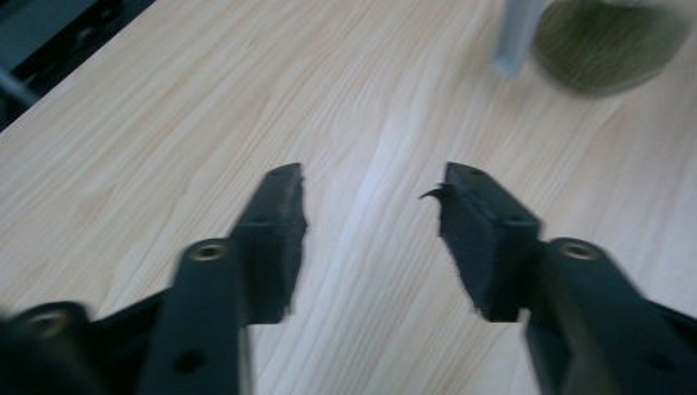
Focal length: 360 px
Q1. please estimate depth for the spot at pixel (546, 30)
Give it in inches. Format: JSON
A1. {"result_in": 9}

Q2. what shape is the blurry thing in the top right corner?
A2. the part in view has a rounded bottom edge, a bit like a bowl or a stone.

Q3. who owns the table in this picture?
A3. i can't tell who owns it from a photo.

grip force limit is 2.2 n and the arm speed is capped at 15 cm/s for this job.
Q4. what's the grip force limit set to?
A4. 2.2 n

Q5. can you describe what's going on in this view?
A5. a dark two-fingered gripper is held open over a pale surface with wood grain, with nothing between its fingers. a blurry greenish-brown object and a pale upright bar are near the top right, and something dark is in the top left corner.

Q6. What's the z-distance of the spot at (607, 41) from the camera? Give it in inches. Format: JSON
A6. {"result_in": 8}

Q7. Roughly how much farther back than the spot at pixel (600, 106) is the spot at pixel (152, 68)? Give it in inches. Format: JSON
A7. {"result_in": 5}

